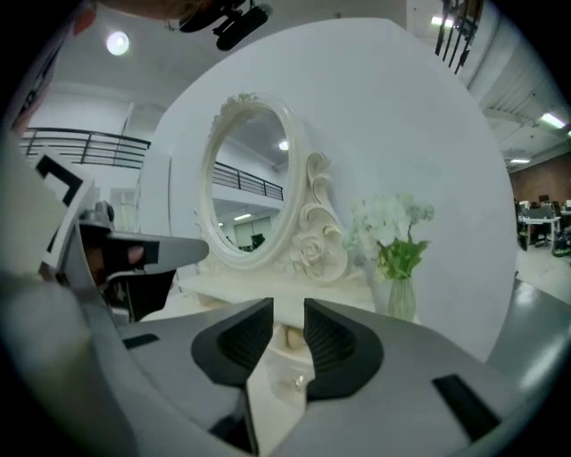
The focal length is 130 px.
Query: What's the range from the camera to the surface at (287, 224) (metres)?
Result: 0.334 m.
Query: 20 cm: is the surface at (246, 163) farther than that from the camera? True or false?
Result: True.
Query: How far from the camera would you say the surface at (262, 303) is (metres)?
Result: 0.096 m.
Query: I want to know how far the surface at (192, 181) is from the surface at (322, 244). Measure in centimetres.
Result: 83.7 cm.
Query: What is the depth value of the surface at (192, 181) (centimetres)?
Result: 69.3 cm.
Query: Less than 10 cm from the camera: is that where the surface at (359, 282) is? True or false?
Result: False.
